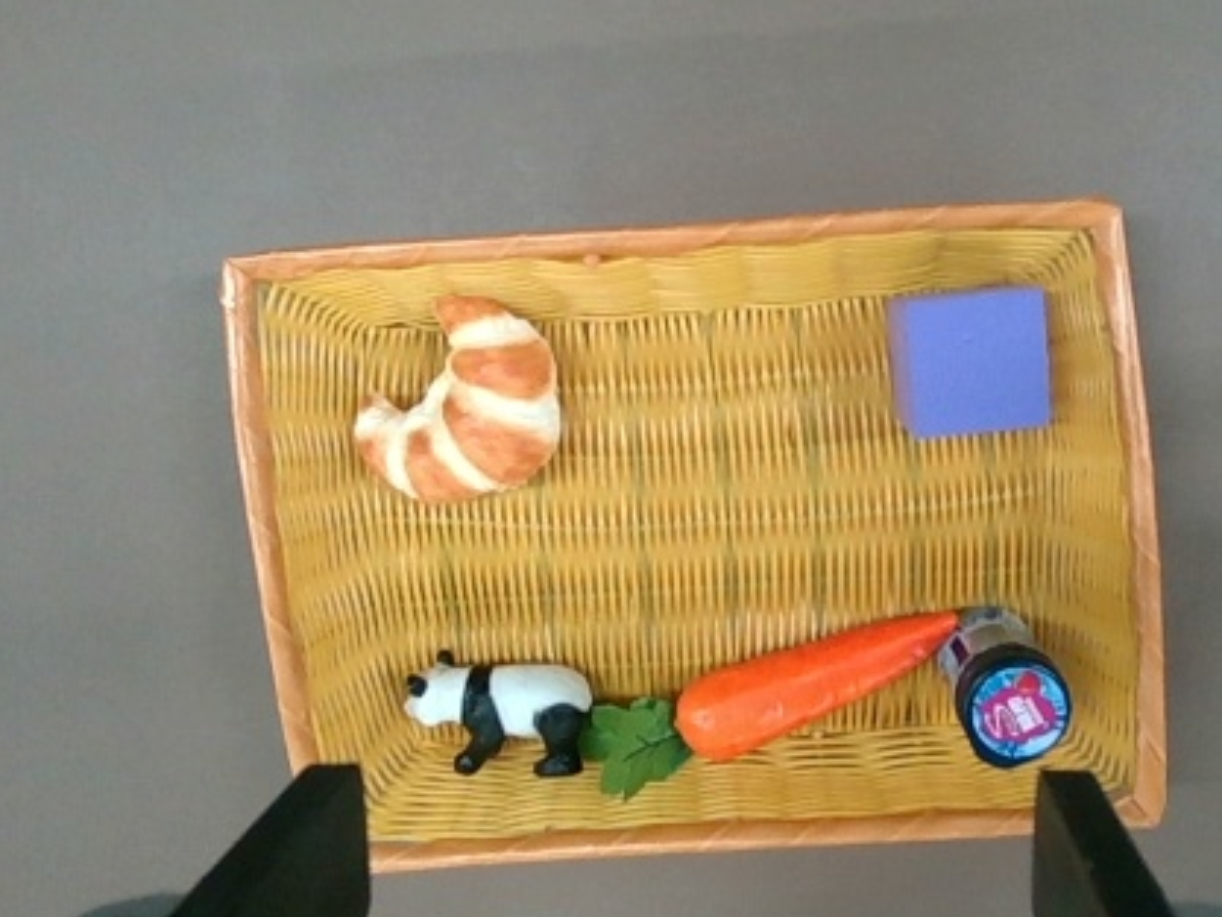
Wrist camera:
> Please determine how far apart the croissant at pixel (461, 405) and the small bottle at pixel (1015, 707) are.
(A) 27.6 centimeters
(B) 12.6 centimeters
(A) 27.6 centimeters
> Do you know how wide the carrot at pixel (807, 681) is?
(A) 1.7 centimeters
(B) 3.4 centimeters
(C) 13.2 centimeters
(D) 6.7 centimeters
(B) 3.4 centimeters
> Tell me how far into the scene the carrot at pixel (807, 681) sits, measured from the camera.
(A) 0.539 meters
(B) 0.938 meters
(A) 0.539 meters
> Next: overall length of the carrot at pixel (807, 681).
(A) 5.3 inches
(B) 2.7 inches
(A) 5.3 inches
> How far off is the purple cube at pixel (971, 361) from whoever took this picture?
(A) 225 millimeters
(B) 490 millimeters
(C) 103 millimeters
(B) 490 millimeters
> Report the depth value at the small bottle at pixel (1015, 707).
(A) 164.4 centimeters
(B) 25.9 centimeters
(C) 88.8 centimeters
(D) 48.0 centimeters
(D) 48.0 centimeters
